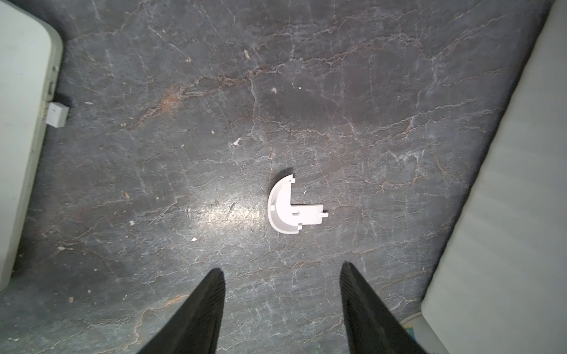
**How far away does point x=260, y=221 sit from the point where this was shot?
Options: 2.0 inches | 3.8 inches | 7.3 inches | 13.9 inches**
7.3 inches

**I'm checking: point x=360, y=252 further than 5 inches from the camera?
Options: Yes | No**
Yes

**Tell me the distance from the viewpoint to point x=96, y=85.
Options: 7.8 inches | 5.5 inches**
5.5 inches

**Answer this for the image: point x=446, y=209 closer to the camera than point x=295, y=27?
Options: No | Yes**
No

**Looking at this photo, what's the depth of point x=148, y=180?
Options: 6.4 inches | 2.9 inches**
6.4 inches

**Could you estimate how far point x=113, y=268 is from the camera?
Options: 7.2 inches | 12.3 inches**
7.2 inches

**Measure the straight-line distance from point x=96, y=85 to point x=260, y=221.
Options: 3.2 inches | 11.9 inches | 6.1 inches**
6.1 inches

